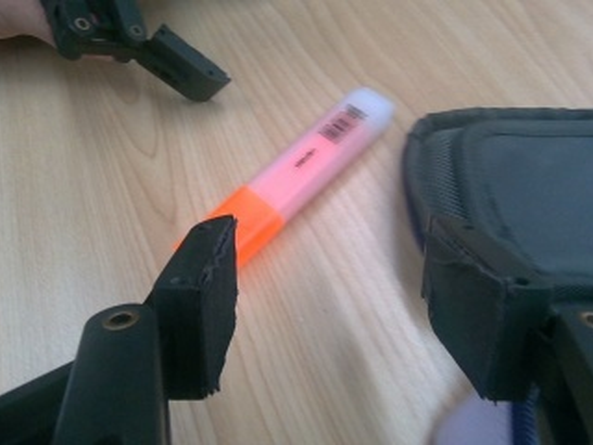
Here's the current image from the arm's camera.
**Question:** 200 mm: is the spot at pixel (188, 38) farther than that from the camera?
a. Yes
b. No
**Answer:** a. Yes

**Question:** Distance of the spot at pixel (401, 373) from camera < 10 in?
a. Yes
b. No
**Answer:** a. Yes

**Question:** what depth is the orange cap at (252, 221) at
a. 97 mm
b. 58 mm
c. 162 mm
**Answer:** c. 162 mm

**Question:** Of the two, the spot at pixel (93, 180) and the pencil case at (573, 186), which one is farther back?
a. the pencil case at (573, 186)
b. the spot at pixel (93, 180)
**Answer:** b. the spot at pixel (93, 180)

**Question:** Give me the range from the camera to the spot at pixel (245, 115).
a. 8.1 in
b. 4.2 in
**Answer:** a. 8.1 in

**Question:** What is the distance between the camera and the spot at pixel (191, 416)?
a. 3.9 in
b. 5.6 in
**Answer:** b. 5.6 in

